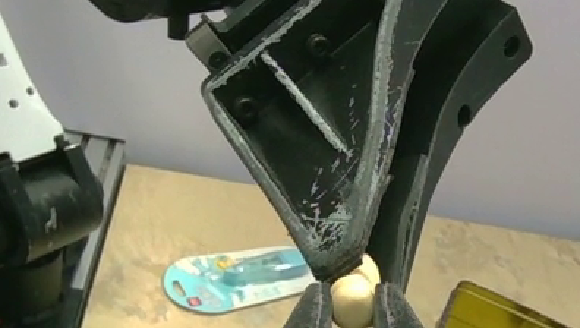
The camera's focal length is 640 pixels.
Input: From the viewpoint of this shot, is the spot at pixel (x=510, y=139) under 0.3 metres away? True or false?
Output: False
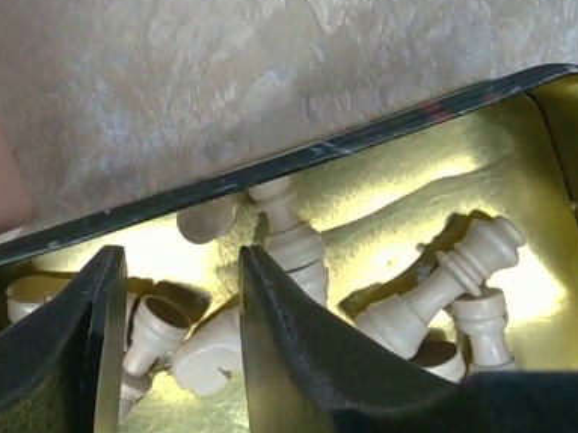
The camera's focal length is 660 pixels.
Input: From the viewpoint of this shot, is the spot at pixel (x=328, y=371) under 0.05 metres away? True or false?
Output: False
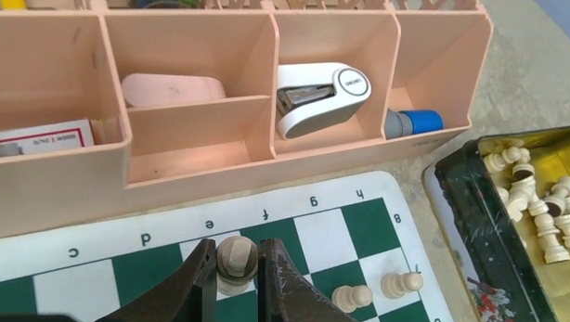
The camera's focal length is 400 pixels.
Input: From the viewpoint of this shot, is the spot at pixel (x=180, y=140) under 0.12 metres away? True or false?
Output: False
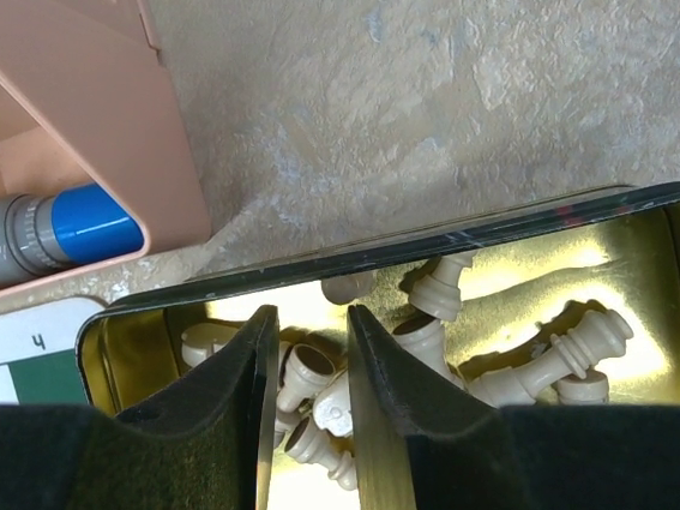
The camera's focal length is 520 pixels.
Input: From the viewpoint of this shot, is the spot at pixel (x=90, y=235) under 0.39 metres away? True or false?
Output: True
